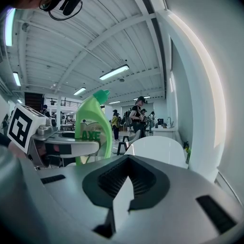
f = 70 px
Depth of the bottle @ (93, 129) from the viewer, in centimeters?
14.2 cm
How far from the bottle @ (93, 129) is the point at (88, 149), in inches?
1.6 in
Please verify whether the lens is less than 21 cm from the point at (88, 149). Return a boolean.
True
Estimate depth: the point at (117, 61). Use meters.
1.895 m
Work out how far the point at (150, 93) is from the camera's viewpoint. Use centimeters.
384.9 cm
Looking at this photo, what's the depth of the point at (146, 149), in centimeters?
94.7 cm
